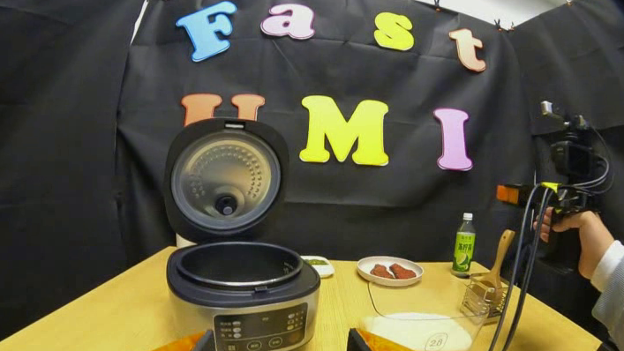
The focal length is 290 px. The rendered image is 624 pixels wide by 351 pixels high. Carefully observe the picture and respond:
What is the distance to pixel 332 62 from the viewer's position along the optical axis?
43.78 inches

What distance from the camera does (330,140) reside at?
3.572 ft

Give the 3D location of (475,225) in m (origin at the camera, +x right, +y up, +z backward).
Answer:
(0.692, -0.211, -1.031)

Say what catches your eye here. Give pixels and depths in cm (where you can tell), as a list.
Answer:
- wire chopstick holder (483, 297)
- small divided dish (313, 263)
- wooden spoon (500, 253)
- rice cooker (242, 303): 29.9 cm
- green bottle (462, 244)

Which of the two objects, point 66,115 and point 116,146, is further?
point 116,146

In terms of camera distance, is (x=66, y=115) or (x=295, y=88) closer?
(x=66, y=115)

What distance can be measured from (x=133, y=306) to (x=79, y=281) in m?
0.468

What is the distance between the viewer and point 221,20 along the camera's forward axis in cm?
106.4

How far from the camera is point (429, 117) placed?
1.109 metres

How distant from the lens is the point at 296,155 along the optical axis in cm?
109.3

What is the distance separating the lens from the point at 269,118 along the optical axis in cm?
108.8

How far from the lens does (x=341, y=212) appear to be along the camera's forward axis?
42.37 inches

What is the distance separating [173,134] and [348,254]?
88.8 cm

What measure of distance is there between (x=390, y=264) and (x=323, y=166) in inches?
19.01

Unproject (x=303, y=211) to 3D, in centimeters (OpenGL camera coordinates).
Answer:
(-3.3, -15.4, -106.3)

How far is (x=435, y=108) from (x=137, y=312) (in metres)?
1.293

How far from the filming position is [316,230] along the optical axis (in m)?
1.065
